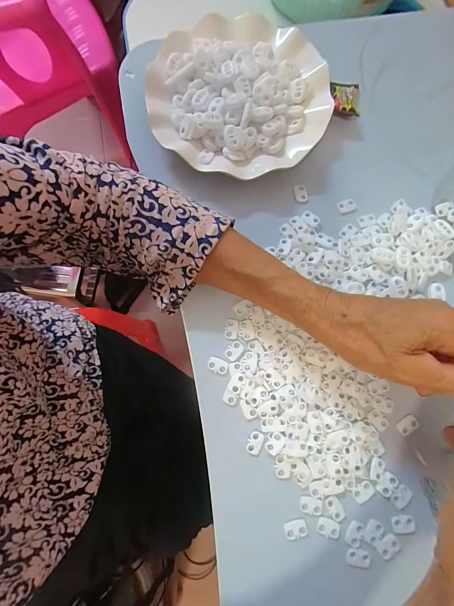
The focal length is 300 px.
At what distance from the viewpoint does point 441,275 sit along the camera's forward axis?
30.4 centimetres

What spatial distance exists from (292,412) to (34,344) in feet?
0.86

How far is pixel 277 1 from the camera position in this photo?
1.448ft

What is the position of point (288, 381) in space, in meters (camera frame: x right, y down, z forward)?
(0.054, 0.071, 0.268)

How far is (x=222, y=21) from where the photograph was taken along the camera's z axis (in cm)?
33.1

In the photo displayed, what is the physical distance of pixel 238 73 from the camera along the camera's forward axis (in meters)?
0.31

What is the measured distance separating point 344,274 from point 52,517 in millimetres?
361

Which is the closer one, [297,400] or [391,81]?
[297,400]

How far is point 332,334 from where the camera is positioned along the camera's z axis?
0.22 meters

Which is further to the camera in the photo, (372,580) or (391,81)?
(391,81)

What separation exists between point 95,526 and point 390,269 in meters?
0.45

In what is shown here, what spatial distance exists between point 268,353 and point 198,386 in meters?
0.07

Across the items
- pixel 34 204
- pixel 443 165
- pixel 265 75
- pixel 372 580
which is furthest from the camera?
pixel 443 165

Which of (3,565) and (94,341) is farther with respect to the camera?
(94,341)

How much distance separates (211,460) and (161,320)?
0.80 metres

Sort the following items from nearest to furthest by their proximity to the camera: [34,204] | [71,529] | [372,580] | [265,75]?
[34,204], [372,580], [71,529], [265,75]

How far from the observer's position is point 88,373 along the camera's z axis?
0.36 m

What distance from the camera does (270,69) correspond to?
31.7 centimetres

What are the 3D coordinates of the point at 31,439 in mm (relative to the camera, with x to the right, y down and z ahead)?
(-189, 133, 276)

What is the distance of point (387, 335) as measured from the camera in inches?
8.06

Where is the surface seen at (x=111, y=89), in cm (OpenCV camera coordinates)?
(-28.2, -51.1, 72.0)

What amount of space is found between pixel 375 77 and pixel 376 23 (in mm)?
75

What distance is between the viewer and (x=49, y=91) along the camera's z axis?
71.0cm
